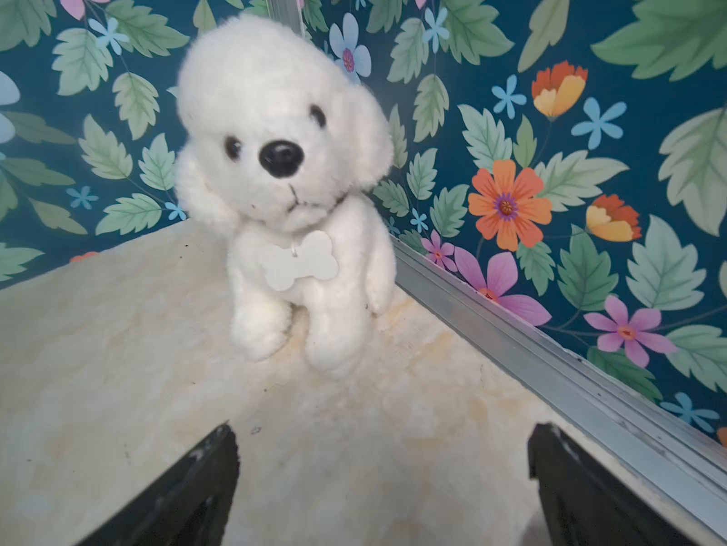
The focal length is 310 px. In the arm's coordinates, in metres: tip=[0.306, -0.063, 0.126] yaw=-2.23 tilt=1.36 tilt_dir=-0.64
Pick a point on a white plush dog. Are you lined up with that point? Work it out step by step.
White plush dog: pixel (291, 189)
Spot straight below the gripper: (394, 545)
Gap right in the picture ≈ -0.046 m
Gap up in the picture ≈ 0.117 m
Picture right, in the arm's axes = (cos(yaw), sin(yaw)) = (cos(-2.23), sin(-2.23)) = (-0.612, -0.790)
Picture up, in the arm's axes = (-sin(yaw), cos(yaw)) = (0.790, -0.612)
Move = gap right × picture right + gap up × picture up = -0.046 × (-0.612, -0.790) + 0.117 × (0.790, -0.612) = (0.121, -0.035) m
Target = tip + move = (0.306, -0.063) + (0.121, -0.035) = (0.427, -0.098) m
Distance to move = √(0.121² + (-0.035)²) = 0.126 m
Lined up (within 0.02 m)? 0.126 ≥ 0.02, so no
